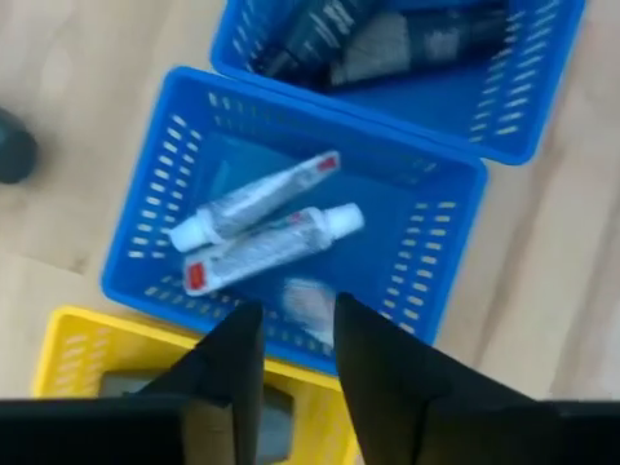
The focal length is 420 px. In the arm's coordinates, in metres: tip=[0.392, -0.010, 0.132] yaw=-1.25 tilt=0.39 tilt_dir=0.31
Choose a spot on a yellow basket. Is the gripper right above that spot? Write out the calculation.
Yellow basket: pixel (96, 342)
Where the gripper would land: (274, 280)
Offset right in the image ≈ -0.098 m
Offset up in the image ≈ -0.033 m
Image right, in the arm's axes = (cos(yaw), sin(yaw)) = (cos(-1.25), sin(-1.25)) = (0.315, -0.949)
Image up, in the arm's axes = (-sin(yaw), cos(yaw)) = (0.949, 0.315)
Move = offset right × image right + offset up × image up = -0.098 × (0.315, -0.949) + (-0.033) × (0.949, 0.315) = (-0.062, 0.083) m
Target = tip + move = (0.392, -0.010) + (-0.062, 0.083) = (0.330, 0.073) m
Length of the move = √((-0.062)² + 0.083²) = 0.104 m
Lined up (within 0.02 m)? 0.104 ≥ 0.02, so no
